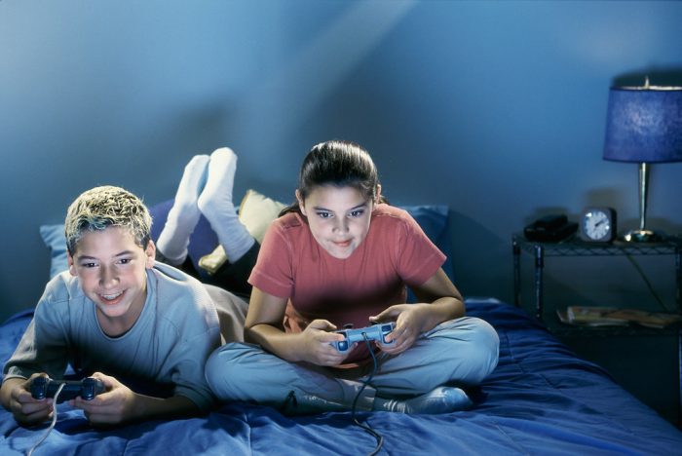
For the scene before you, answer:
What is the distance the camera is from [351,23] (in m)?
2.96

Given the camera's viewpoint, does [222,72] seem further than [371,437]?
Yes

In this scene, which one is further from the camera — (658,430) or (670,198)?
(670,198)

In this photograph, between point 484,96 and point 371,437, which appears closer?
point 371,437

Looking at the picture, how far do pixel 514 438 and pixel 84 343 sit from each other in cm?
98

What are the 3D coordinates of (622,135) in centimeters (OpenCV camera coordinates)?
(95, -31, 277)

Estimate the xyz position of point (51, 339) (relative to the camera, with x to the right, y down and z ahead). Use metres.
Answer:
(-0.65, 0.25, 1.84)

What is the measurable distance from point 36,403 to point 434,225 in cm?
158

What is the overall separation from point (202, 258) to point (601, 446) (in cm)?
142

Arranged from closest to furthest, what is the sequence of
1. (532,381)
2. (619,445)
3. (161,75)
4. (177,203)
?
1. (619,445)
2. (532,381)
3. (177,203)
4. (161,75)

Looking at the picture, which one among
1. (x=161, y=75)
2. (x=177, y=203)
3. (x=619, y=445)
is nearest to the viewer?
(x=619, y=445)

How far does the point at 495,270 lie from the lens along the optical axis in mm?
3121

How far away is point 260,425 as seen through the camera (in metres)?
1.66

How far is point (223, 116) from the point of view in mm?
3006

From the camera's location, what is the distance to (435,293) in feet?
6.72

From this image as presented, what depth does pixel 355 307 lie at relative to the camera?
6.72 feet

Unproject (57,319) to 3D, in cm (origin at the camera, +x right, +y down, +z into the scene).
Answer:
(-64, 21, 185)

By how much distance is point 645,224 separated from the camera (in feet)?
9.84

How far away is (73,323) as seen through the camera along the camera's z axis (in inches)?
73.3

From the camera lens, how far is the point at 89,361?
190 centimetres

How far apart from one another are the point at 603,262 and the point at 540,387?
135 centimetres

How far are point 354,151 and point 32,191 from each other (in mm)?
1586

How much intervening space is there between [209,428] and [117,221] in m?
0.48
